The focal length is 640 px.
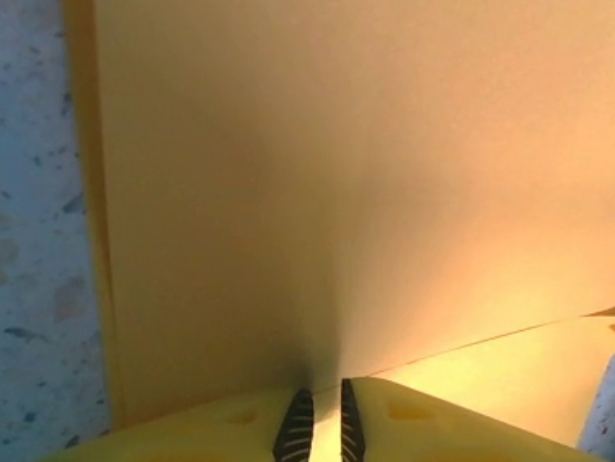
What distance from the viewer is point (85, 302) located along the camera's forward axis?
0.228 ft

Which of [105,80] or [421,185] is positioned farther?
[421,185]

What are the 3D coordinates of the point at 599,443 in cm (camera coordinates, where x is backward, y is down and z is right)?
(-16.0, 5.2, 7.2)

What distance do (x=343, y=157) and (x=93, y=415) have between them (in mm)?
43

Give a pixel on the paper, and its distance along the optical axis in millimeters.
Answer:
[407,77], 77 millimeters

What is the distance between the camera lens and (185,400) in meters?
0.083

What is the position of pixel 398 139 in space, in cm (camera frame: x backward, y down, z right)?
(-8.1, -1.2, 1.2)

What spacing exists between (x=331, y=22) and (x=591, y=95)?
50 mm

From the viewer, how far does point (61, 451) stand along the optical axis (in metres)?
0.077

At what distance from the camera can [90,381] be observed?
0.244 feet

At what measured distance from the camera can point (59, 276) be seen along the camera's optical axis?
66 millimetres

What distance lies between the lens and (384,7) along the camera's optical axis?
0.070 metres

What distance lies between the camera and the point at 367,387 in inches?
3.35

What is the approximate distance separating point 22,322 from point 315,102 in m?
0.039

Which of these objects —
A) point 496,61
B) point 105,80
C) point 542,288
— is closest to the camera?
point 105,80

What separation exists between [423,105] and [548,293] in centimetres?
5.2

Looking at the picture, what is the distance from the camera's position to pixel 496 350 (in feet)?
0.375

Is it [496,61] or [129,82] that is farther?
[496,61]
